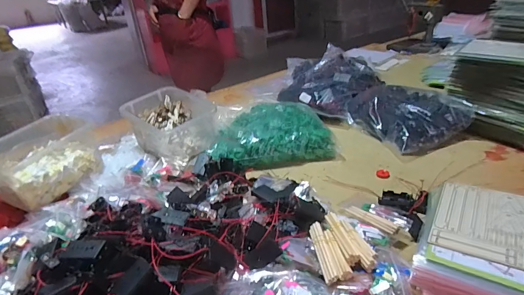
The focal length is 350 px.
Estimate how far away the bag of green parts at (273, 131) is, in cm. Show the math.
Edges: (208, 151), (333, 134)
Real span ≈ 33.9 cm
Span in the image = √((333 - 208)² + (151 - 134)²) = 126 px
Depth = focal length · real span / span in the image = 350 · 33.9 / 126 = 94.2 cm
